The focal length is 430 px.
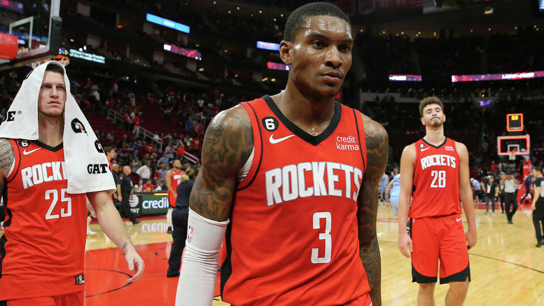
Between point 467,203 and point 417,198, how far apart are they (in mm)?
469

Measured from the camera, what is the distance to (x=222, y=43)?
35.6 m

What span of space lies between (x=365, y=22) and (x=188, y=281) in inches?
1491

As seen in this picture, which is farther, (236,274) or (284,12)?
(284,12)

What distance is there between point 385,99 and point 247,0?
14354 millimetres

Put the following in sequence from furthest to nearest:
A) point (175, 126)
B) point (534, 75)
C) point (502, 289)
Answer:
1. point (534, 75)
2. point (175, 126)
3. point (502, 289)

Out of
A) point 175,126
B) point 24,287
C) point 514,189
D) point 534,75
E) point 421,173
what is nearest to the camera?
point 24,287

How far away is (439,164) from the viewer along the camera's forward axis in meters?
4.26

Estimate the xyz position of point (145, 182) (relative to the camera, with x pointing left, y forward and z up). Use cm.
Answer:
(473, 1586, -111)

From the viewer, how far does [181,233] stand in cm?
658

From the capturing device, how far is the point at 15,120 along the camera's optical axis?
261 cm

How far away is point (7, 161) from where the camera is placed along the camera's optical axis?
2.48 m

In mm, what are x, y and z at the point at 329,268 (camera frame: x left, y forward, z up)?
(-218, 1613, -438)

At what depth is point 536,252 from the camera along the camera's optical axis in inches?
339

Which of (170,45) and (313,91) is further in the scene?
(170,45)

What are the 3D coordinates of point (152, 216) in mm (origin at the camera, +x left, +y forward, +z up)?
(4122, 14688, -2183)

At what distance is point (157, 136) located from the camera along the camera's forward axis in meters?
21.8

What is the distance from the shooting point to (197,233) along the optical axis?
5.39 feet

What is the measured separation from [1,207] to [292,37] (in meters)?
9.22

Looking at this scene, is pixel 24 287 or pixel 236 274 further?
pixel 24 287

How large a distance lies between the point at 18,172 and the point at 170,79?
30098 mm

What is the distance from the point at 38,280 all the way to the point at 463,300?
3.49m

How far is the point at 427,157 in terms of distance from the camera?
4.29 meters
